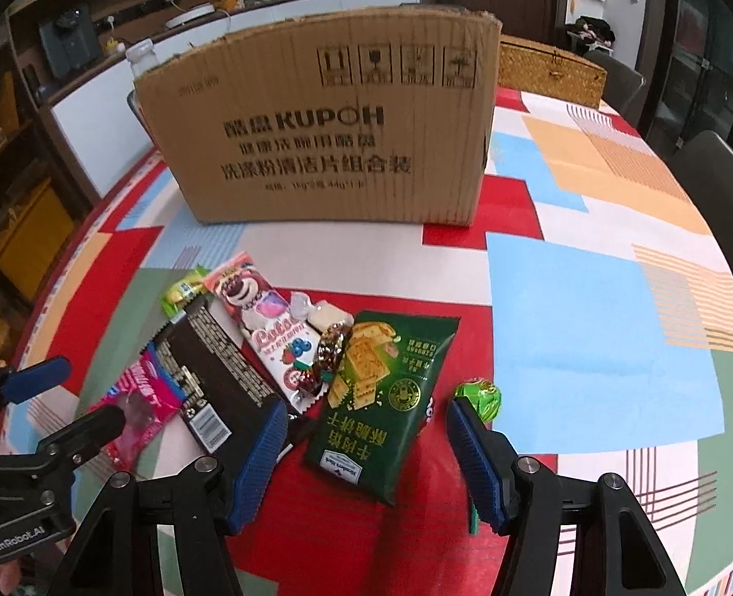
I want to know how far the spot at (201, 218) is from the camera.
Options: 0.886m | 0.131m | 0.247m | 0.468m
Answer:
0.247m
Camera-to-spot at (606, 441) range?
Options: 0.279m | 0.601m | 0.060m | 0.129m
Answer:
0.129m
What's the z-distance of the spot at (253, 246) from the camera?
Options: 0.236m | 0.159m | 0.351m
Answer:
0.236m
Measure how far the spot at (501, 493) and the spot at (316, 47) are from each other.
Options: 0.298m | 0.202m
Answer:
0.202m
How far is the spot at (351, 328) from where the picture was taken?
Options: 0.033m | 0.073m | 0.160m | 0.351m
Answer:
0.160m
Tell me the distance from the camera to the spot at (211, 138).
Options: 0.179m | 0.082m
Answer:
0.179m
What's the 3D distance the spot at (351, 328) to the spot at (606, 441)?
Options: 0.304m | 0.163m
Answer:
0.163m
